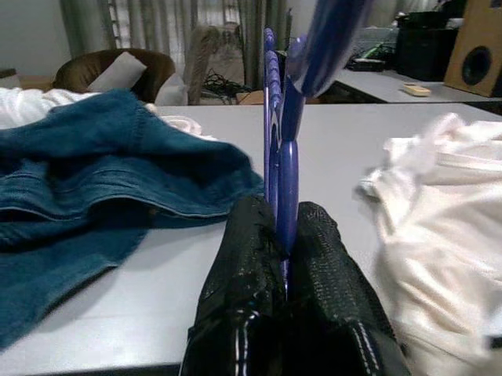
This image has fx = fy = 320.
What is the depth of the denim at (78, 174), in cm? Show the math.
Actual span ≈ 14.6 cm
Edges: (45, 118), (126, 256)
Span in the image = √((126 - 45)² + (256 - 118)²) = 160 px
Depth = focal length × actual span / span in the image = 320 × 14.6 / 160 = 29.2 cm
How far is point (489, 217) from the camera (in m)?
0.277
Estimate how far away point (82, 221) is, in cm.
29.4
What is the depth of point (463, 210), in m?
0.286
